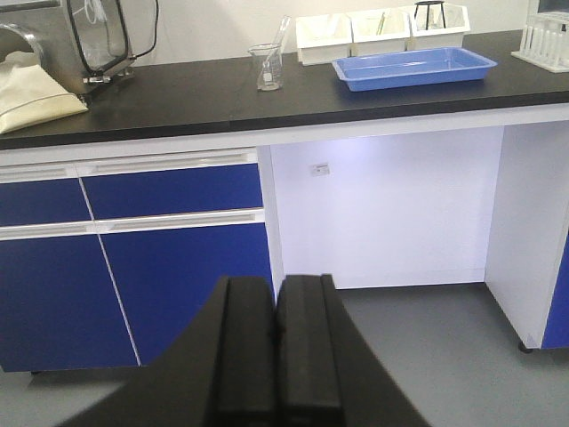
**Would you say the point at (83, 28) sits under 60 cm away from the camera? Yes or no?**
no

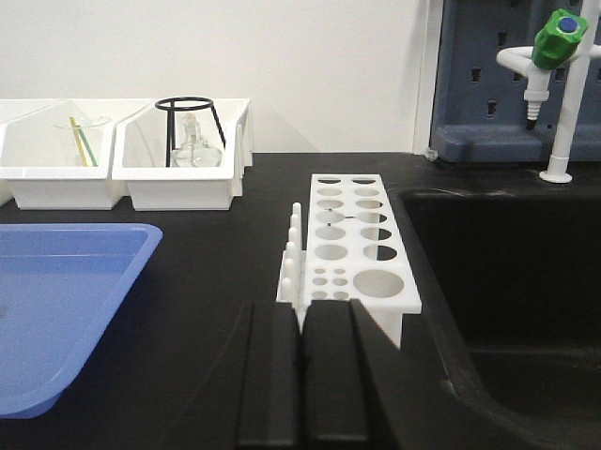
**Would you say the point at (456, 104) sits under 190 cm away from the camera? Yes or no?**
yes

